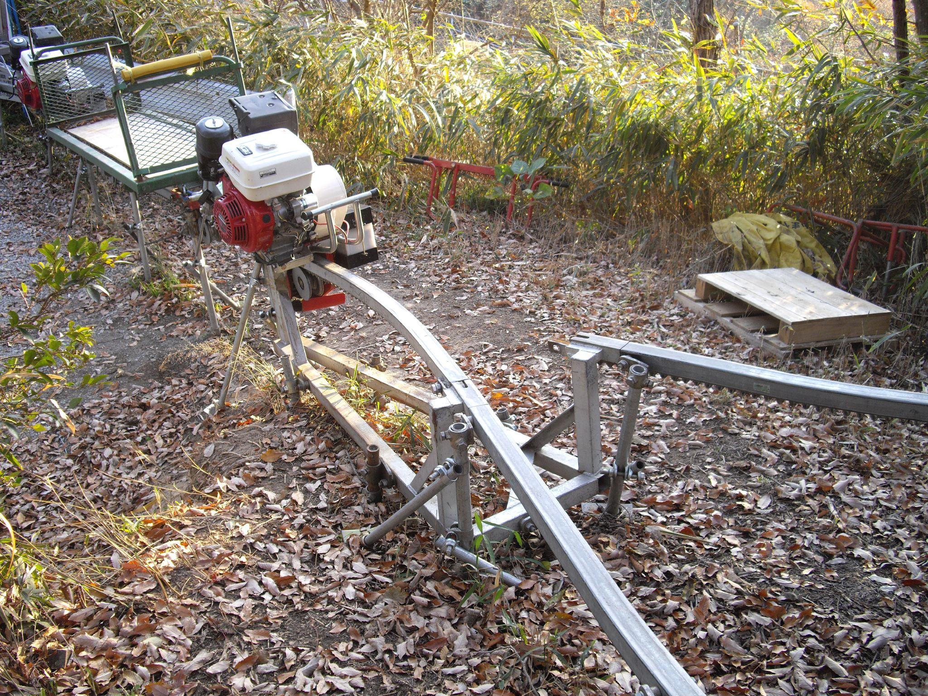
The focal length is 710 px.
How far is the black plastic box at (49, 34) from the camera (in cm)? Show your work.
Edges: (31, 41), (63, 36)
True size ≈ 28.6 cm
Apparent size = √((63 − 31)² + (41 − 36)²) = 32 px
Distance = focal length × true size ÷ apparent size = 710 × 28.6 ÷ 32 = 634.6 cm
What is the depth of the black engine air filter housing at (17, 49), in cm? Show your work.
Edges: (14, 35), (18, 68)
True size ≈ 30.7 cm
Apparent size = √((18 − 14)² + (68 − 35)²) = 33 px
Distance = focal length × true size ÷ apparent size = 710 × 30.7 ÷ 33 = 660.5 cm
